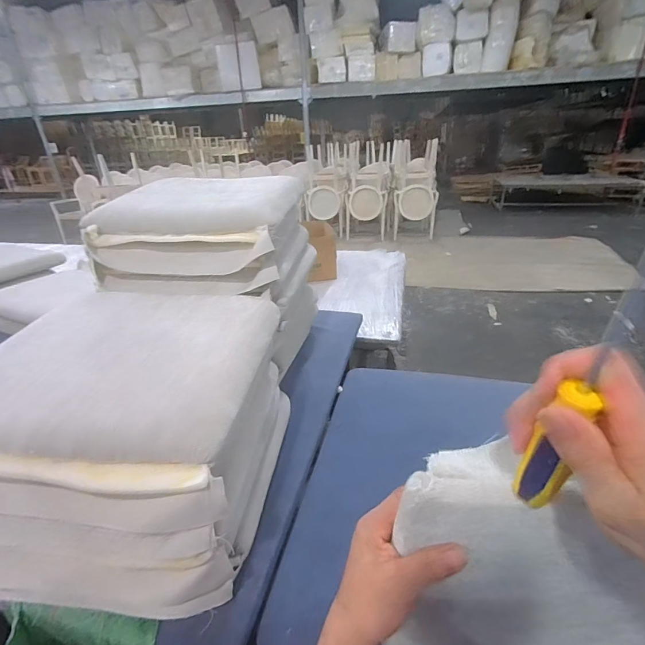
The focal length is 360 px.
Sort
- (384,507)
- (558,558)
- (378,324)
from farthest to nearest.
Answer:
1. (378,324)
2. (384,507)
3. (558,558)

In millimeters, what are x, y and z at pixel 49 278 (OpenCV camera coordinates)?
(-939, -151, 1254)

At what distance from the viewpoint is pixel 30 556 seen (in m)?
0.501

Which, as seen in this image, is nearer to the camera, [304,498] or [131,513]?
[131,513]

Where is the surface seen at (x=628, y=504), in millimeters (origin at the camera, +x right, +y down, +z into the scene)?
(165, 98, 197)

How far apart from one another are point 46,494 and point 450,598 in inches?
18.99

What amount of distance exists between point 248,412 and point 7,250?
5.802 feet

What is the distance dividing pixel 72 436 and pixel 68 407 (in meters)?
0.047

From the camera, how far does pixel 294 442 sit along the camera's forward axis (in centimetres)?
78.3

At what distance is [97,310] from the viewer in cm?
65.1

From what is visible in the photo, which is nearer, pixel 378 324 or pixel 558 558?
pixel 558 558

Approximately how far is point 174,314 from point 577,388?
23.84 inches

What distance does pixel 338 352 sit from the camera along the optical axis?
113.3 cm

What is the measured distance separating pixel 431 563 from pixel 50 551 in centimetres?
50.8

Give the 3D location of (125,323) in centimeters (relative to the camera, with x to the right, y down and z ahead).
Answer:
(-33.2, 0.2, 61.7)

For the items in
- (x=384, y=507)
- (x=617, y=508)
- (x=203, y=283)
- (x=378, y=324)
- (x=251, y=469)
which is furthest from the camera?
(x=378, y=324)

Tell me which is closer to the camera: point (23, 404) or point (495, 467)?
point (495, 467)

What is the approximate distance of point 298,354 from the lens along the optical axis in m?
1.092

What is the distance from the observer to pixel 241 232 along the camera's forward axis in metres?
0.743

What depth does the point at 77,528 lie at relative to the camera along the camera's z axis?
0.469 m

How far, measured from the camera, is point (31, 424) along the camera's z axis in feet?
1.468

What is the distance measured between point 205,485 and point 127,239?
601mm

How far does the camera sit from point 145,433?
43.2cm
